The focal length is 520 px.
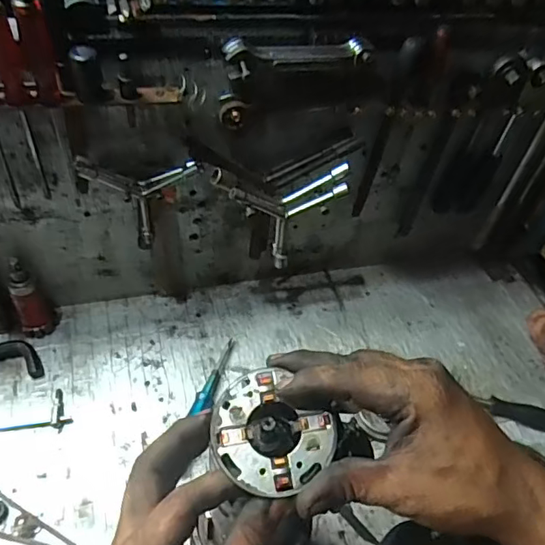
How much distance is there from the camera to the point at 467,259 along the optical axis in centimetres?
86.3

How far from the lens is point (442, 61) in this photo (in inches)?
22.32

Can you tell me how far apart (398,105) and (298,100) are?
4.79 inches

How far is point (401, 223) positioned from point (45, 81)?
527 millimetres

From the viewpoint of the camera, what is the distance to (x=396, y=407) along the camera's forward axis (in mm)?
287

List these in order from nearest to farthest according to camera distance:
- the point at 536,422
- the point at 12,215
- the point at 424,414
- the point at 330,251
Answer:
the point at 424,414
the point at 12,215
the point at 536,422
the point at 330,251

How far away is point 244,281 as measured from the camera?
0.808 m

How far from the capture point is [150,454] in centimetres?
31.9

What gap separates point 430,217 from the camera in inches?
31.08

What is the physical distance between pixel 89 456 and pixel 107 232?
0.276 metres

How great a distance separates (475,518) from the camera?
0.918 ft

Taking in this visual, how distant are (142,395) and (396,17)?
53.7 cm

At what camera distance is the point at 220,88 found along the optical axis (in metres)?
0.556

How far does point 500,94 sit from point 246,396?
1.646 ft

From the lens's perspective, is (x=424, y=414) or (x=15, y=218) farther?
(x=15, y=218)

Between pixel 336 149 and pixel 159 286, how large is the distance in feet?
1.078

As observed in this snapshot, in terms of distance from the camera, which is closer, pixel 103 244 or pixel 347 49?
pixel 347 49

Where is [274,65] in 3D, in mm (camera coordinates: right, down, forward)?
(2, -207, 520)

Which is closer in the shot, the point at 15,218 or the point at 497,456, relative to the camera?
the point at 497,456

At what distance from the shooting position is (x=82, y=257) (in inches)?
27.43

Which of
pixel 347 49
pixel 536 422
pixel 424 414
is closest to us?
pixel 424 414

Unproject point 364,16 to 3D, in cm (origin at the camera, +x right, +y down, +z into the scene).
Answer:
(9.6, -26.6, 54.0)

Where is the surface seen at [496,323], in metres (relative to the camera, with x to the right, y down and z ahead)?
(0.347, 0.078, 0.806)
